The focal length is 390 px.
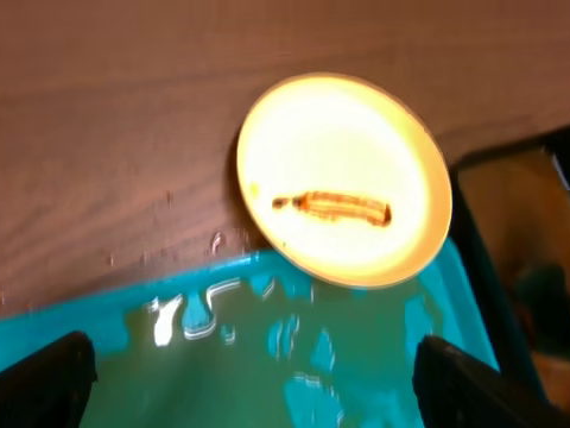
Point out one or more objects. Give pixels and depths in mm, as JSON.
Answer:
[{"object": "green plate", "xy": [344, 178], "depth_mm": 339}]

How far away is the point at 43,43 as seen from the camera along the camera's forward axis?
285mm

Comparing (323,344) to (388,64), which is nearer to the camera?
(323,344)

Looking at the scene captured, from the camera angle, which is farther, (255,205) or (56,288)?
(255,205)

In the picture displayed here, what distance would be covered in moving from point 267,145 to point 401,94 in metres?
0.165

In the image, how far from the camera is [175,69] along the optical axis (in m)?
0.318

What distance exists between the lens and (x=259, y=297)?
0.296m

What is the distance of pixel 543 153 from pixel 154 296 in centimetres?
42.7

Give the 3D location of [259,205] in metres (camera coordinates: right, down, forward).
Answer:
(-0.021, -0.007, 0.303)

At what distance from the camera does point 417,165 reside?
1.167ft

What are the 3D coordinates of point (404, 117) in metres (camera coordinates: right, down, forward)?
(0.105, -0.086, 0.352)

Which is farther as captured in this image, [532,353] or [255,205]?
[532,353]

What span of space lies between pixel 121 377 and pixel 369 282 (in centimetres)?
19.1

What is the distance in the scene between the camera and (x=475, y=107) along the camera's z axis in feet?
1.405

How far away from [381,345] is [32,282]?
268 millimetres

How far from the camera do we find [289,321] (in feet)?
0.983

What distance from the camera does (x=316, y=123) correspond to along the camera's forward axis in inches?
13.49

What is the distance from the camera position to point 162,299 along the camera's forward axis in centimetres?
27.0
